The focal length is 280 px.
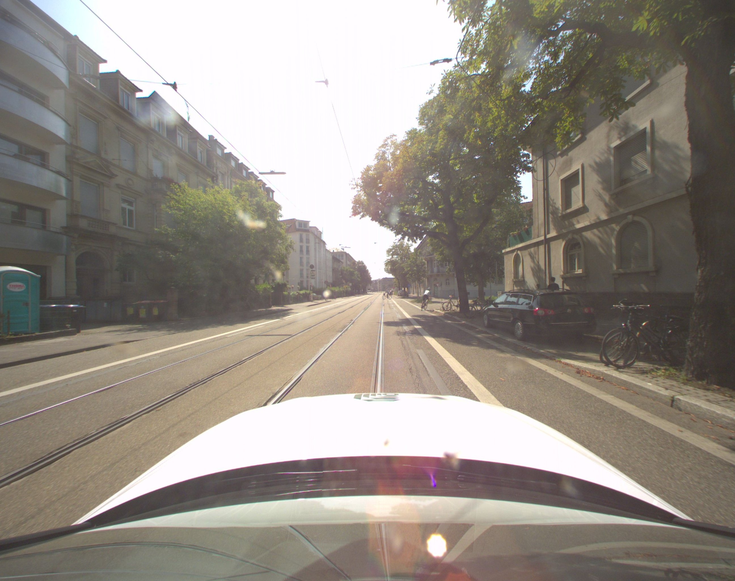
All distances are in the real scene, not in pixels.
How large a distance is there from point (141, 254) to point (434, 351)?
61.0 feet

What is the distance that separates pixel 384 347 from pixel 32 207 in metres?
19.0

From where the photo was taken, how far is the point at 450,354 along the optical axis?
6.30 metres

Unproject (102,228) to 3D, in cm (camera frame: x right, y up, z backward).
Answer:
(-1622, 357, -1651)

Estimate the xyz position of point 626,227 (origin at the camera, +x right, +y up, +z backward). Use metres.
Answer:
(9.38, 2.23, -10.16)

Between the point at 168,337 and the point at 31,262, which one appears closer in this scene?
the point at 168,337

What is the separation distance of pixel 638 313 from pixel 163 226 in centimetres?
2587

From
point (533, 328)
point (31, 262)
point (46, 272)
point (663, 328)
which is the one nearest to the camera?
point (663, 328)

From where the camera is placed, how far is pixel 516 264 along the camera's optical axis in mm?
18579

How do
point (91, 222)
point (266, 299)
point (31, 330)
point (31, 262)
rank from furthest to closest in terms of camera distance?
point (266, 299) → point (91, 222) → point (31, 262) → point (31, 330)

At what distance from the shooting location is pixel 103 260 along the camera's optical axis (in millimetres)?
16987

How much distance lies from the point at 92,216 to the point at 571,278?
26.7m

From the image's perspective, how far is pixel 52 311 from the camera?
10070 mm

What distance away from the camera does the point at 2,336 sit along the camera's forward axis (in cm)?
832

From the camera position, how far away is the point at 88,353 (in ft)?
24.5

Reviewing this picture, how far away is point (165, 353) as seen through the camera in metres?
7.15

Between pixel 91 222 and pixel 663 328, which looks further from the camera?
pixel 91 222

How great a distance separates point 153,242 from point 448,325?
19.5 metres

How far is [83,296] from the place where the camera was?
16.0 m

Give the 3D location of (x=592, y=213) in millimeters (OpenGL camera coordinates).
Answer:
(9297, 3135, -11643)

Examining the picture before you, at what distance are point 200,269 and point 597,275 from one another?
2056cm

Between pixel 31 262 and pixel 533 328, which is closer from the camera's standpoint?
pixel 533 328

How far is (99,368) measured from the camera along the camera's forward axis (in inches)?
222
